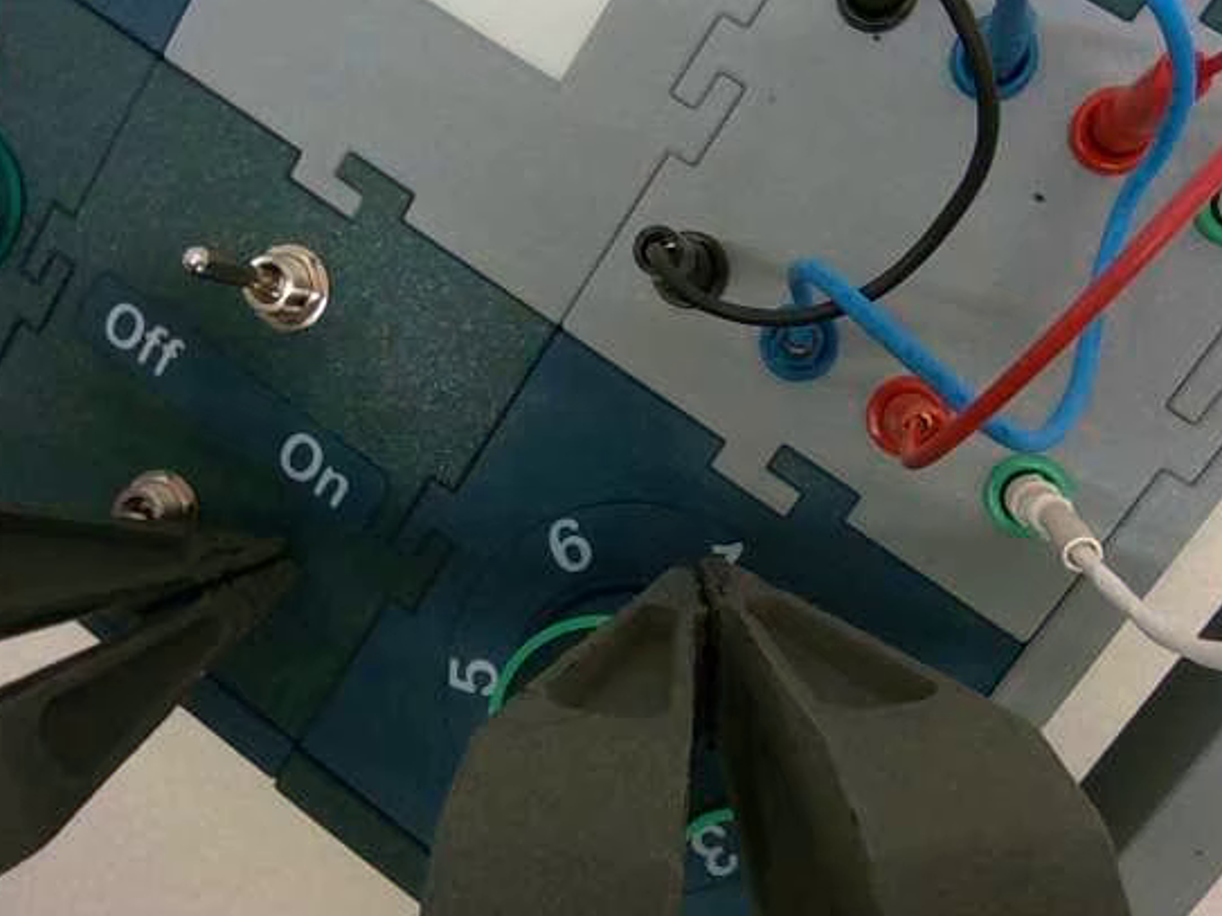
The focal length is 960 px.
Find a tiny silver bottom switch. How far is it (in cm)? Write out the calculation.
Position in the image: (154, 494)
Endpoints: (115, 496), (196, 496)
Apparent span = 196 - 115 = 81 px
True span ≈ 1.6 cm
Depth = focal length * true span / apparent span = 960 * 1.6 / 81 = 19.0 cm
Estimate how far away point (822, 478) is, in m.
0.168
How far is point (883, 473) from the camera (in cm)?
16.6
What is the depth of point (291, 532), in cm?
18.9
